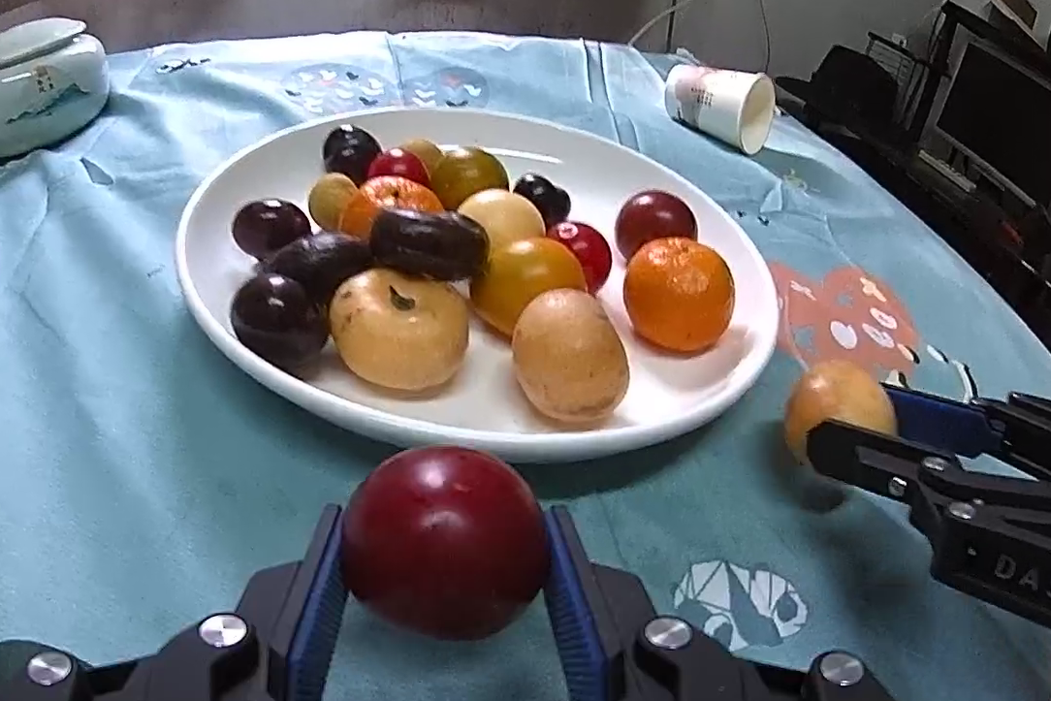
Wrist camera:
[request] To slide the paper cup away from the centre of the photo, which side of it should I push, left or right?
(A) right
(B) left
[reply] B
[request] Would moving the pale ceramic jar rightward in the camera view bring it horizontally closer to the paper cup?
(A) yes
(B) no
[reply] A
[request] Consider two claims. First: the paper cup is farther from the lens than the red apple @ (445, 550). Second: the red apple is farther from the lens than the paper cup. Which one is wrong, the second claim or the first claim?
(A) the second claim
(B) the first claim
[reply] A
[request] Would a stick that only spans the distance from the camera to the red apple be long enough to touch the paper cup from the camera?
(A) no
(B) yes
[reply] A
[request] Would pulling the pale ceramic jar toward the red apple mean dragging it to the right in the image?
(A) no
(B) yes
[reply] B
